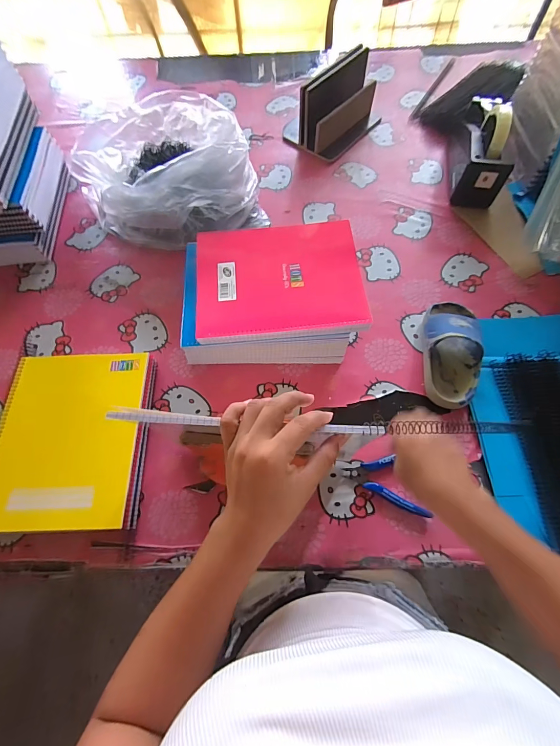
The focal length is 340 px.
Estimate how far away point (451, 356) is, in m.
0.501
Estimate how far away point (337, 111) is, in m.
0.669
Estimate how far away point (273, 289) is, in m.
0.516
